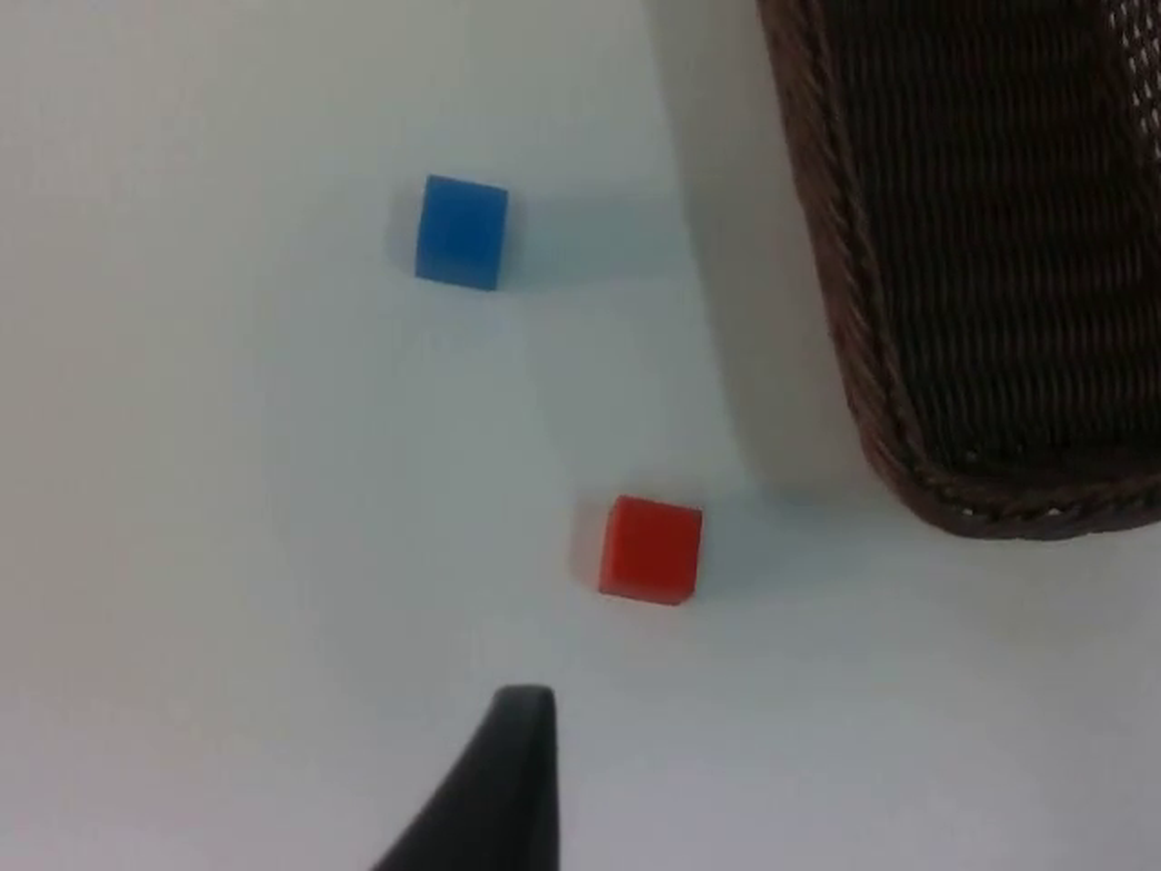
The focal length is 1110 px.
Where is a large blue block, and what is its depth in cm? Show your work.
Position in the image: (465, 216)
Endpoints: (454, 283), (470, 185)
Span in the image = √((470 − 454)² + (283 − 185)²) = 99 px
Real span ≈ 3.7 cm
Distance from the camera = focal length × real span / span in the image = 1110 × 3.7 / 99 = 41.5 cm
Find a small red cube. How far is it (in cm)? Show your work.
Position in the image: (650, 536)
Endpoints: (645, 600), (658, 503)
Span in the image = √((658 − 645)² + (600 − 503)²) = 98 px
Real span ≈ 3.4 cm
Distance from the camera = focal length × real span / span in the image = 1110 × 3.4 / 98 = 38.5 cm
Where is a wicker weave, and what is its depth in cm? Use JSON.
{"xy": [973, 137], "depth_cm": 45.4}
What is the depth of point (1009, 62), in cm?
46.7
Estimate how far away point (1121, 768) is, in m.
0.402
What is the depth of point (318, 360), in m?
0.395
